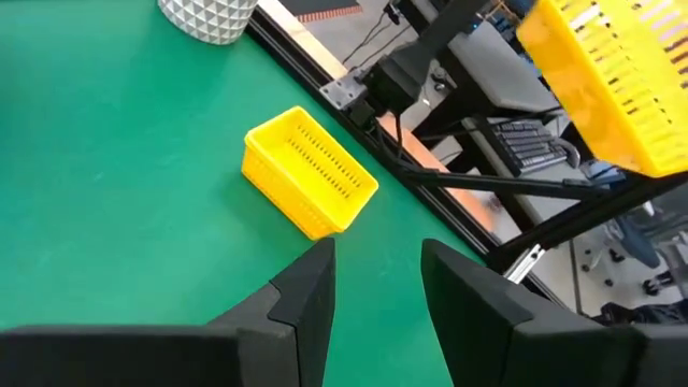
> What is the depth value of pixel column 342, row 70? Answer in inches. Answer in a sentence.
Measured from the camera, pixel column 342, row 70 is 29.4 inches away.
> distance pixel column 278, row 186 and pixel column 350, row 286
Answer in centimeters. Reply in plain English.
Straight-line distance, pixel column 278, row 186 to pixel column 350, row 286: 15.5 centimeters.
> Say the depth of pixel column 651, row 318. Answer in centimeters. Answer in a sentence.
Pixel column 651, row 318 lies at roughly 59.0 centimeters from the camera.
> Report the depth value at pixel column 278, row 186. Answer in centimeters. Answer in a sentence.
The distance from the camera to pixel column 278, row 186 is 40.7 centimeters.
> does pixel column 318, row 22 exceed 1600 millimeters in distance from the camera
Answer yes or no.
Yes.
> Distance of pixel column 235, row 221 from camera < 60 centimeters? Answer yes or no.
Yes.
